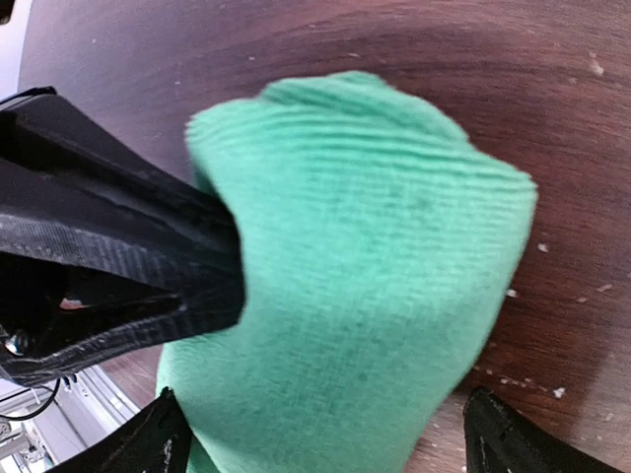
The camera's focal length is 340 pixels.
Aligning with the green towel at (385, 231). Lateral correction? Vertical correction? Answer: Right by 0.010 m, up by 0.064 m.
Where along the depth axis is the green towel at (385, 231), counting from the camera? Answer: 0.059 m.
